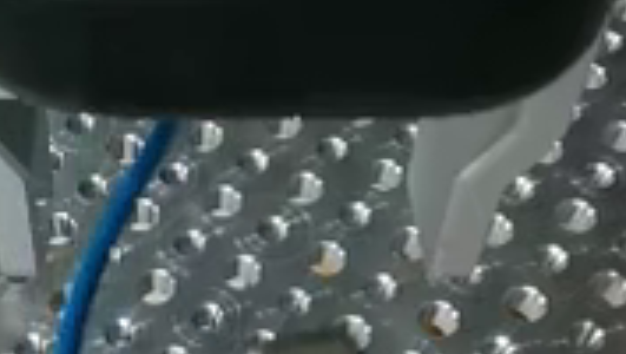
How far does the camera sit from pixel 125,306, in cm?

~23.8 cm

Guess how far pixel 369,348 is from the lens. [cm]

~23.9 cm

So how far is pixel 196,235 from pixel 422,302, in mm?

~54 mm

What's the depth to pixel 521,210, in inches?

~10.4 in

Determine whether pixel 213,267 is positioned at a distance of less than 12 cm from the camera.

No

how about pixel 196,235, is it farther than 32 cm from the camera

No

